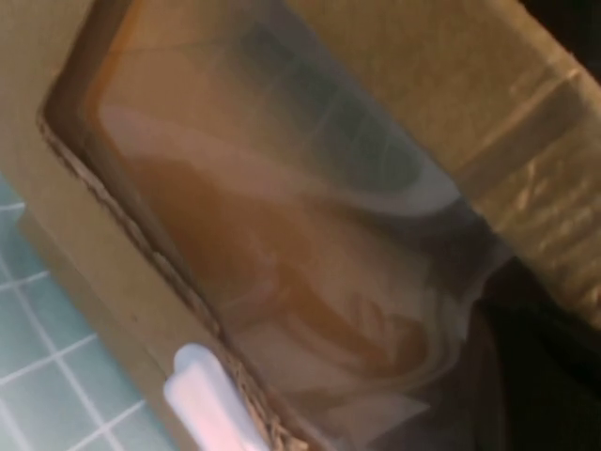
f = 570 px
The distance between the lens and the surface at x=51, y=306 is fourteen inches.
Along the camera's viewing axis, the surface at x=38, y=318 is thirteen inches out.
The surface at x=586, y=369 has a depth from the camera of three inches.
